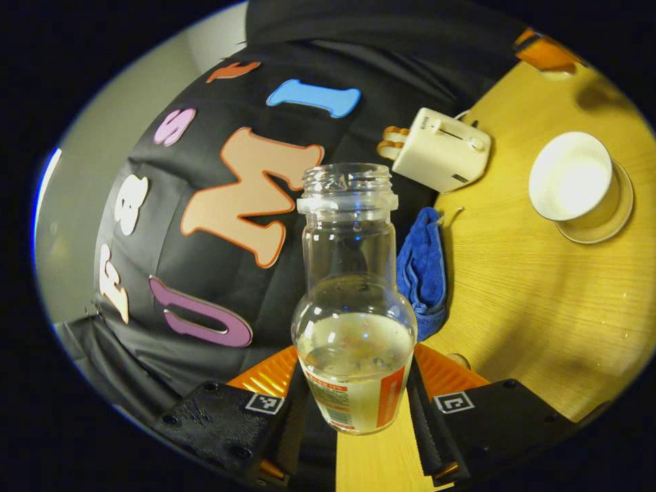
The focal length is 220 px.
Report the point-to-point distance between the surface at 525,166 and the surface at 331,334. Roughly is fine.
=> Roughly 33 centimetres in a straight line.
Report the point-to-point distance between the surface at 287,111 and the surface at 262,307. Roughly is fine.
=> Roughly 59 centimetres in a straight line.
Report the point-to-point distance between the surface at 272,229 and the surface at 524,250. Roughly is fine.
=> Roughly 48 centimetres in a straight line.
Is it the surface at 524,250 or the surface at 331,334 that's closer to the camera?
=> Looks like the surface at 331,334.
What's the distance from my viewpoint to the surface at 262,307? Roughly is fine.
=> 51 centimetres or so.
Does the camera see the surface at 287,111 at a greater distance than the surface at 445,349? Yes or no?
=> Yes
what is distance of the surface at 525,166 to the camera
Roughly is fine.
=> Around 19 centimetres.
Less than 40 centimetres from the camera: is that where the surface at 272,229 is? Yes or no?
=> No
